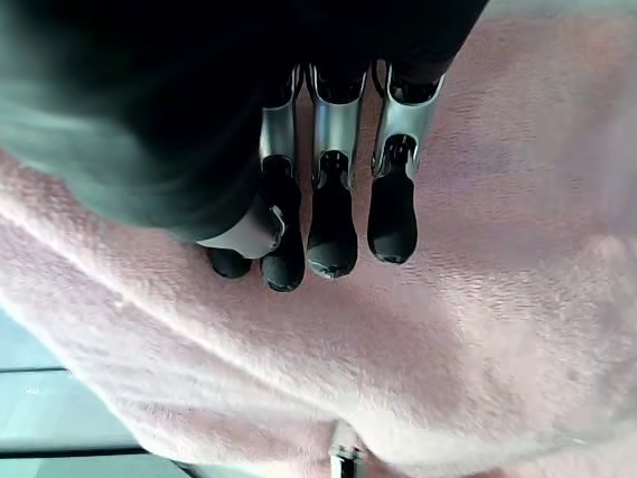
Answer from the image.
The distance between the lens and the spot at pixel (408, 202) is 12 centimetres.
The actual distance between the spot at pixel (172, 226) and the spot at pixel (455, 193) is close to 11 centimetres.
The depth of the spot at pixel (172, 226) is 8 centimetres.
Depth comparison of the spot at pixel (321, 86) and the spot at pixel (625, 169): the farther is the spot at pixel (625, 169).
Between the spot at pixel (408, 202) and the spot at pixel (7, 147), the distance is 11 centimetres.
